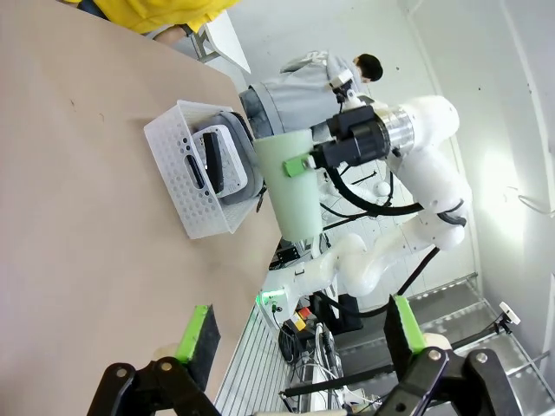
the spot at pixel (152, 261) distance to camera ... 15 inches
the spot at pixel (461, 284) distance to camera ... 151 inches
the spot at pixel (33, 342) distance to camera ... 7 inches
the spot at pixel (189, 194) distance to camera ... 18 inches
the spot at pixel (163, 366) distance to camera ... 3 inches
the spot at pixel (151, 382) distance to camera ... 3 inches
